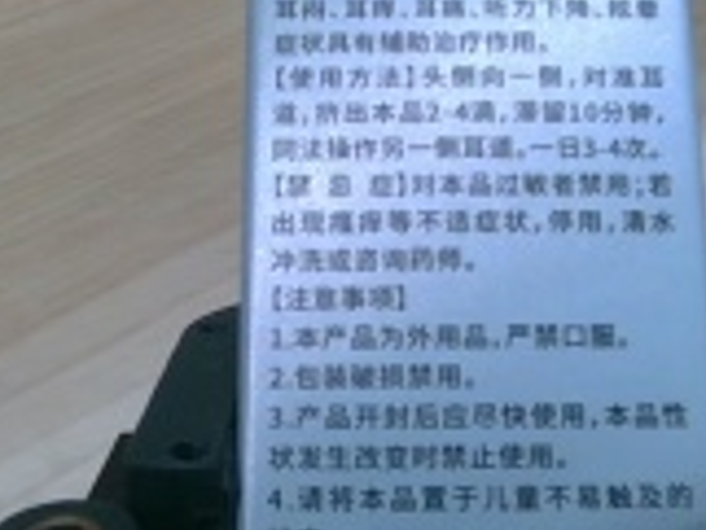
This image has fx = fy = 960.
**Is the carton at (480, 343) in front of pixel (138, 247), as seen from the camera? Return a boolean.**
true

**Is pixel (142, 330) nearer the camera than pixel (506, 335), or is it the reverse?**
pixel (506, 335)

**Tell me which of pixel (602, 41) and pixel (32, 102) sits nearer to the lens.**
pixel (602, 41)

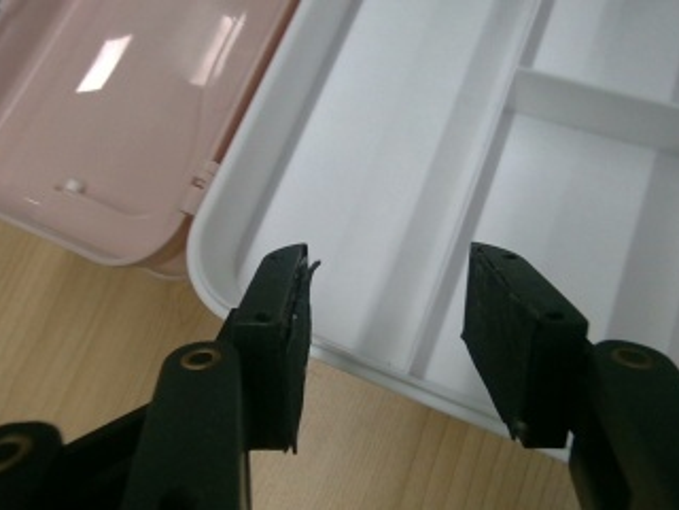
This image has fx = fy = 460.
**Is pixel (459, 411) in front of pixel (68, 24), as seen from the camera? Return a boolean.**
true

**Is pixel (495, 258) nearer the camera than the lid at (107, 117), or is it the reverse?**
pixel (495, 258)

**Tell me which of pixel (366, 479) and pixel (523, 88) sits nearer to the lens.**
pixel (523, 88)

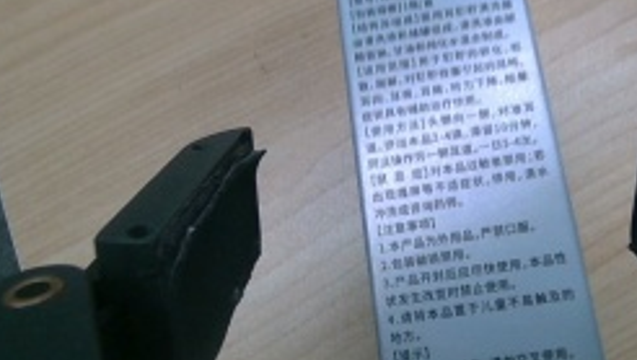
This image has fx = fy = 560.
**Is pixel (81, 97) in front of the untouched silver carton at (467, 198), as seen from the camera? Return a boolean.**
false

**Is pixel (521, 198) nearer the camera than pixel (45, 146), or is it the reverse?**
pixel (521, 198)

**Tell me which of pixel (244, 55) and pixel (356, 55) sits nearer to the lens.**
pixel (356, 55)

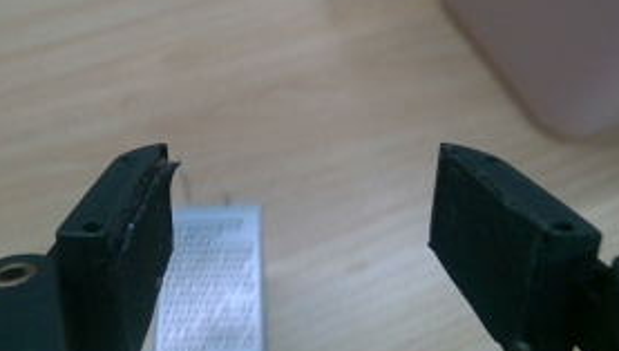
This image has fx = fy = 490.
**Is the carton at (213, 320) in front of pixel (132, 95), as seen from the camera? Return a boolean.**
true

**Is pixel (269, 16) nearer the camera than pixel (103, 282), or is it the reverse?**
pixel (103, 282)

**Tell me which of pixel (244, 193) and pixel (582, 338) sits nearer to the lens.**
pixel (582, 338)

